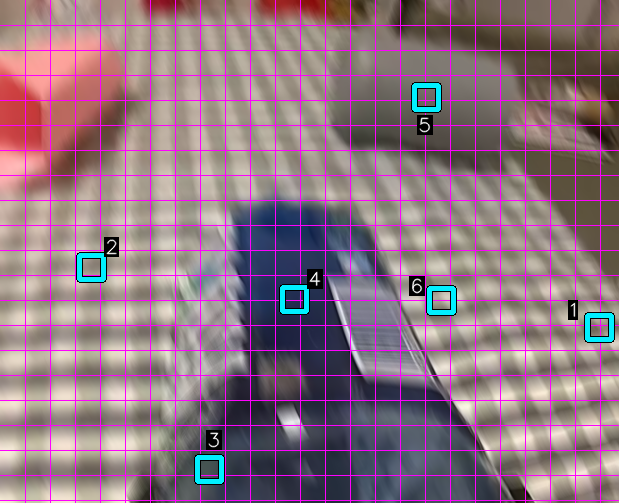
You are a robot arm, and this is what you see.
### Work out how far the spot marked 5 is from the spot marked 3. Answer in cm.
Estimated: 26.2 centimeters.

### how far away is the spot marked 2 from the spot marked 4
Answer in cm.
13.3 centimeters or so.

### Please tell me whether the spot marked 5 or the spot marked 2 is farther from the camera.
The more distant is the spot marked 5.

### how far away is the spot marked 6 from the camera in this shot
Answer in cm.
About 23.3 centimeters from the camera.

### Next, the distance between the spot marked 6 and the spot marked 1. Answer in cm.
8.6 centimeters or so.

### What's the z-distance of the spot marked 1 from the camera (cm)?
23.6 centimeters, roughly.

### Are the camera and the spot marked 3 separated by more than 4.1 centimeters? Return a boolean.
true

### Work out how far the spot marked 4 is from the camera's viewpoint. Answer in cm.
Roughly 11.5 centimeters.

